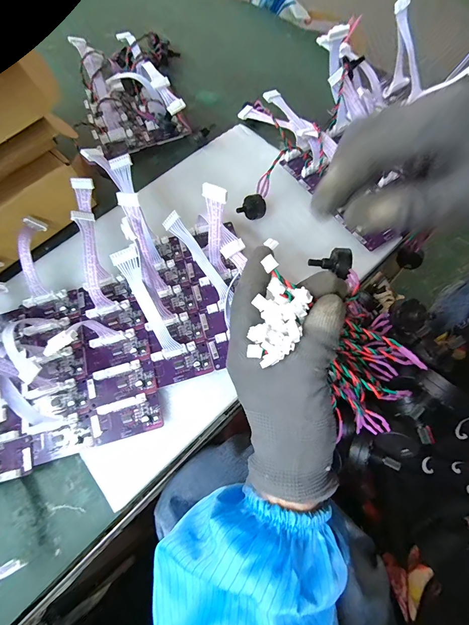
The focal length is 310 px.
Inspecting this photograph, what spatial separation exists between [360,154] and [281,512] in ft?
0.699

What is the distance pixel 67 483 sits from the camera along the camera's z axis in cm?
28.7

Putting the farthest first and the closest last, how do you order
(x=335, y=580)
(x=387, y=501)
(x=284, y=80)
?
(x=284, y=80) > (x=387, y=501) > (x=335, y=580)

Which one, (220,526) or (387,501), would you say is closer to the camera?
(220,526)

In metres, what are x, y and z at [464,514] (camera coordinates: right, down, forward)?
(0.255, 0.224, 0.346)

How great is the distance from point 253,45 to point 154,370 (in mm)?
491

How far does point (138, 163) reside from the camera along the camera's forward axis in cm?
42.0

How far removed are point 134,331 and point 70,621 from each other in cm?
28.2

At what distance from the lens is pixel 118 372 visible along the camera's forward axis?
0.987 feet

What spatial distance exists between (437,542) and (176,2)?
2.837 feet

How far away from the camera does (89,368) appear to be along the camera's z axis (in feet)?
1.004

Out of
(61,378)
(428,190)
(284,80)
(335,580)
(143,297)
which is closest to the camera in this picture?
(428,190)

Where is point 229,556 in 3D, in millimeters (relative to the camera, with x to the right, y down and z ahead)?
(-3, 135, 173)

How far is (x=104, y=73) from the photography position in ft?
1.431

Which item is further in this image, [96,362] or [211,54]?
[211,54]

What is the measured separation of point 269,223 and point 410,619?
0.424 metres

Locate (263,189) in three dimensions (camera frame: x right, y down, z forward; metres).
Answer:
(0.032, -0.138, 0.351)

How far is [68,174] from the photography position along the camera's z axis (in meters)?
0.357

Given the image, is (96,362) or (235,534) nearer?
(235,534)

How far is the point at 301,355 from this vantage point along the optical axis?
0.189m

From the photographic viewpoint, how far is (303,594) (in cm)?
17.4

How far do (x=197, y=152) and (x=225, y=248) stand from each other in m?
0.208

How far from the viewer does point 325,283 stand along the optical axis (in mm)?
210
